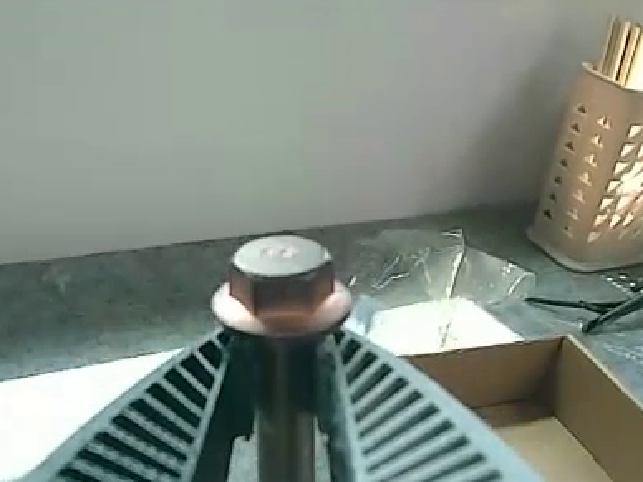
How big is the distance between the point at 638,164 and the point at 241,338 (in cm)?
55.2

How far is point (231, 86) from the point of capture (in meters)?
0.52

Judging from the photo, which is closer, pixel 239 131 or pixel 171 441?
pixel 171 441

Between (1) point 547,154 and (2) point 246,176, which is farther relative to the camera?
(1) point 547,154

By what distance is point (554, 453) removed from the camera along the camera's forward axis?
0.43 metres

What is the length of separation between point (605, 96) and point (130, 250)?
1.240 feet

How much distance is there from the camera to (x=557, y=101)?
67.9 cm

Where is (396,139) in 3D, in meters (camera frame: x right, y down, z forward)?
(0.062, -0.083, 0.614)

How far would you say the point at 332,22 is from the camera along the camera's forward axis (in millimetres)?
529

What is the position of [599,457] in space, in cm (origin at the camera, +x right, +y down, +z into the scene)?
(15.6, 12.2, 43.1)

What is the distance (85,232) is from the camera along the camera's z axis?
0.52 metres

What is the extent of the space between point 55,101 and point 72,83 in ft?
0.05

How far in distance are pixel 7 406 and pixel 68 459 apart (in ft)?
1.11

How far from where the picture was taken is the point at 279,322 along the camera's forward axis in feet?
0.34

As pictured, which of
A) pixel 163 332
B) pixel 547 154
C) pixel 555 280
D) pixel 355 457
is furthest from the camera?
pixel 547 154

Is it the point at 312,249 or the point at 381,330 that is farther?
the point at 381,330

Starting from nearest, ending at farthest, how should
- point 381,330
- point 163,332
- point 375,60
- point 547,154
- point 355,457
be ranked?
point 355,457 < point 163,332 < point 381,330 < point 375,60 < point 547,154

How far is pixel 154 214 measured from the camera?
0.54 m

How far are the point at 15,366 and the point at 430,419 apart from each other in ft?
1.25

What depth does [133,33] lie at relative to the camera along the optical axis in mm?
468

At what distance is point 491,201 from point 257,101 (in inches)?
10.86

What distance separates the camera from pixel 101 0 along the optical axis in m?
0.45

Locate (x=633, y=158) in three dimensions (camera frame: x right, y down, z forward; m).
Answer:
(0.241, -0.064, 0.582)
